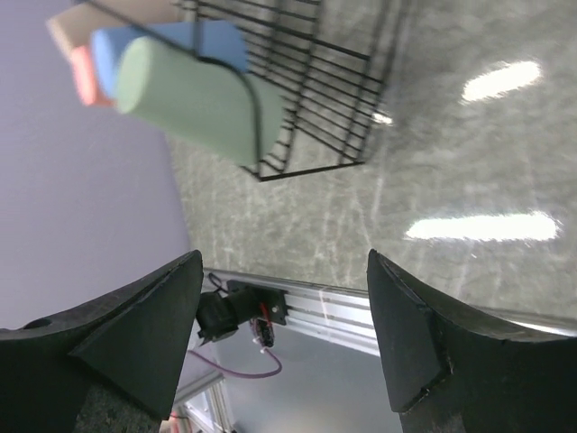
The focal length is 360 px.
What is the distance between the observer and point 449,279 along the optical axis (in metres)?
0.41

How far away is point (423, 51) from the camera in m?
0.37

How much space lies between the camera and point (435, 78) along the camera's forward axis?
37.0 centimetres

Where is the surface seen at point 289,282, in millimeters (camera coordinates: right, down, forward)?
(-9, 123, 641)

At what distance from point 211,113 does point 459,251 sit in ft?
0.98

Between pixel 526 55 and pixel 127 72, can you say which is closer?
pixel 127 72

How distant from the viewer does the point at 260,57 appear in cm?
56.4

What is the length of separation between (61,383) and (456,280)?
16.16 inches

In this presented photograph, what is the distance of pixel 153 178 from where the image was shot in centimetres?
89.7

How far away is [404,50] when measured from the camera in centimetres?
38.8

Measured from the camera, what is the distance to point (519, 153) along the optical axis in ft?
1.07

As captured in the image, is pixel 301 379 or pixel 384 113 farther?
pixel 301 379

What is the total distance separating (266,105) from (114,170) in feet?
2.16

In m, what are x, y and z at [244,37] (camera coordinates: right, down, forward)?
(-0.083, -0.294, 0.584)

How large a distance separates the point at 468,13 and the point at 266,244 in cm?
47.3

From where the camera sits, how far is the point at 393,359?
10.6 cm

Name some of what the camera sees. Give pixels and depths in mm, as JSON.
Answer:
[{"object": "rack", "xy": [324, 98], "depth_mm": 486}]

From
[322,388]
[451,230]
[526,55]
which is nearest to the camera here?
[526,55]
